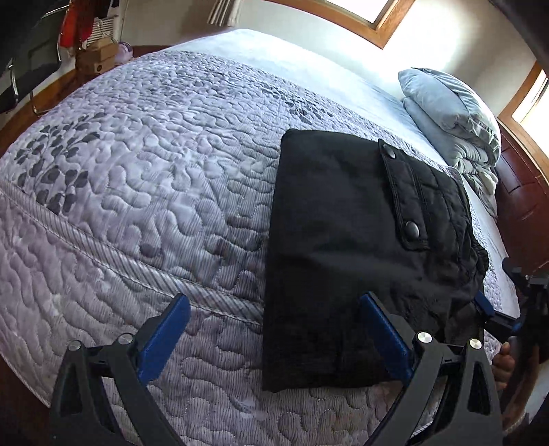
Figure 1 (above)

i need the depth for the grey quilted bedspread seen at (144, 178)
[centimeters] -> 16.4cm
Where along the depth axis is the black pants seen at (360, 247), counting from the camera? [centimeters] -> 13.5cm
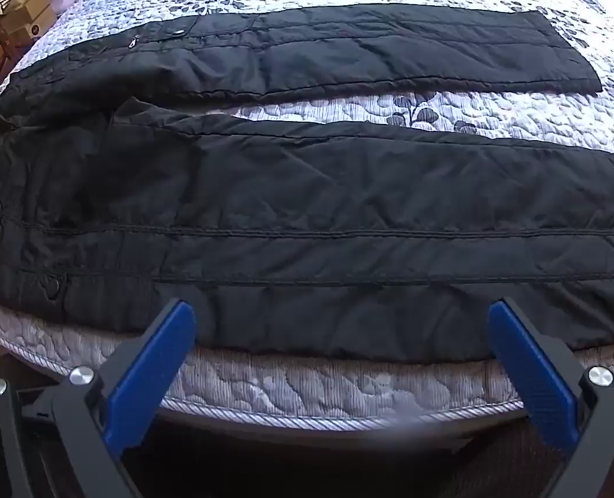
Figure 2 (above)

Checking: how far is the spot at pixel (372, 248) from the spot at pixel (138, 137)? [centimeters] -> 23.7cm
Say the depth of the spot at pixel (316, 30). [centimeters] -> 38.5cm
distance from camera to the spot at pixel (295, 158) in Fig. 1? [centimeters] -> 17.1cm
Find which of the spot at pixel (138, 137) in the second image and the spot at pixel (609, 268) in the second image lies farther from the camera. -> the spot at pixel (138, 137) in the second image
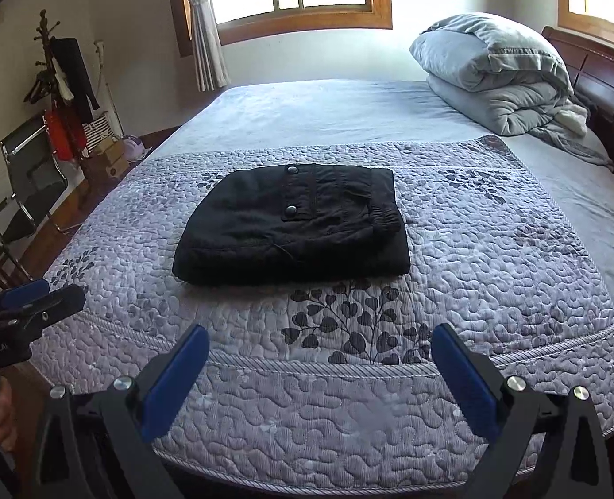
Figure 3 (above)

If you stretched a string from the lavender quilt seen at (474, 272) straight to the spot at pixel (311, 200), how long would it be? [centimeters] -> 26.9cm
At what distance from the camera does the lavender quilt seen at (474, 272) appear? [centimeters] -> 34.9cm
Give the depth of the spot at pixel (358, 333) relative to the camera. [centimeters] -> 32.3cm
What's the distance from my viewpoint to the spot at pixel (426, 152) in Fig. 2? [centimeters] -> 29.8cm
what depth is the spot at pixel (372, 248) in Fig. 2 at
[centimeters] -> 26.7cm
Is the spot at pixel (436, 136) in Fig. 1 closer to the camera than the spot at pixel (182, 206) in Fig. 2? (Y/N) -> N
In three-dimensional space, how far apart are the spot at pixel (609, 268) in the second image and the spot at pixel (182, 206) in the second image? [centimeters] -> 38.0cm
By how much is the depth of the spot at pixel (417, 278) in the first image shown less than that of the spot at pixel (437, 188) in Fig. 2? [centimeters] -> 15.2cm
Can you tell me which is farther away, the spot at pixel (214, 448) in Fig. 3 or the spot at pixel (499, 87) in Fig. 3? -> the spot at pixel (499, 87) in Fig. 3
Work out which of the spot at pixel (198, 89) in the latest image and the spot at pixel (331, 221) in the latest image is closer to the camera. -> the spot at pixel (331, 221) in the latest image
